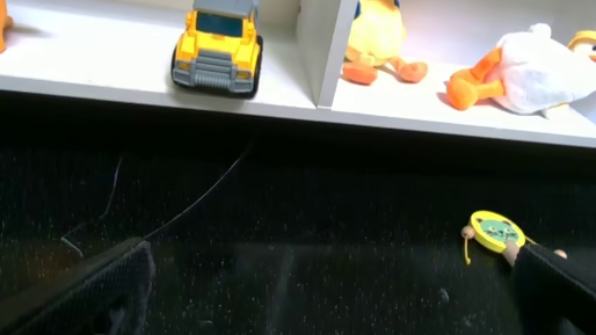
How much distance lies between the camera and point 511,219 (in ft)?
1.237

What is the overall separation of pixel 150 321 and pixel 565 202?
1.453 feet

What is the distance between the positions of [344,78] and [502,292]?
0.225 meters

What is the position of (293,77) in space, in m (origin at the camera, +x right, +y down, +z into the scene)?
(-0.004, -0.082, 0.338)

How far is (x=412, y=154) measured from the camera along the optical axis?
0.441 metres

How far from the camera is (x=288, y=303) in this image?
261 millimetres

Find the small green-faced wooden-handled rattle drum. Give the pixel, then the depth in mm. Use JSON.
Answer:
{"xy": [492, 231], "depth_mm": 335}

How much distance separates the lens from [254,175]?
0.359m

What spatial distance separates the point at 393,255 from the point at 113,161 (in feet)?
0.847

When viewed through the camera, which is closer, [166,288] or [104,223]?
[166,288]

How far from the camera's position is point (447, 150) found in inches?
18.15

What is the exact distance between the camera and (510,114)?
1.182 feet

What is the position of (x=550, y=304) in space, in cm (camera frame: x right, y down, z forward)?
(5.5, 3.0, 8.1)

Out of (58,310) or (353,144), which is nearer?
(58,310)

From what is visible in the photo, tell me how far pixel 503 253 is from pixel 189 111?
0.332 metres

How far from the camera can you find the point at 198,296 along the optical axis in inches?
9.98

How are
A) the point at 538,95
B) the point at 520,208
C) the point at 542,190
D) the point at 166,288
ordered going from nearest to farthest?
the point at 166,288 < the point at 538,95 < the point at 520,208 < the point at 542,190

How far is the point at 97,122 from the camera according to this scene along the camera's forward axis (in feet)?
1.244
